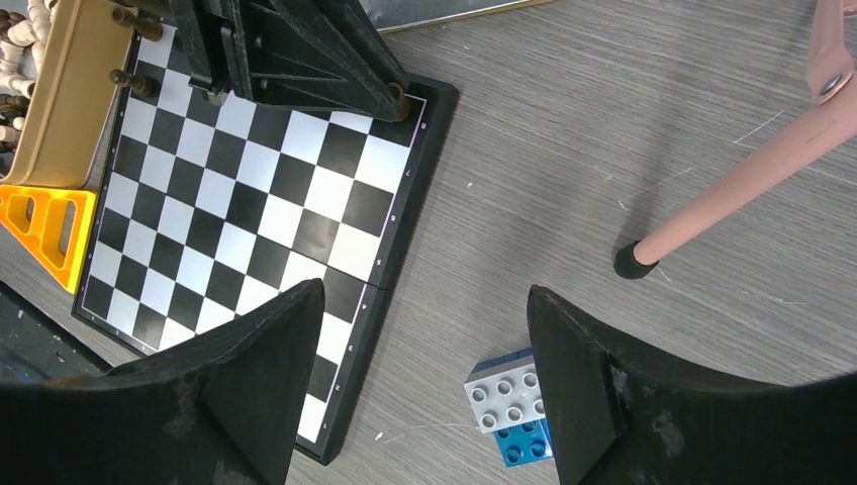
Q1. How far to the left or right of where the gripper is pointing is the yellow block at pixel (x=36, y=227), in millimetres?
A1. Left by 367 mm.

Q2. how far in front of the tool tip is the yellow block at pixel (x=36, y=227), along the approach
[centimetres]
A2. About 18.6 cm.

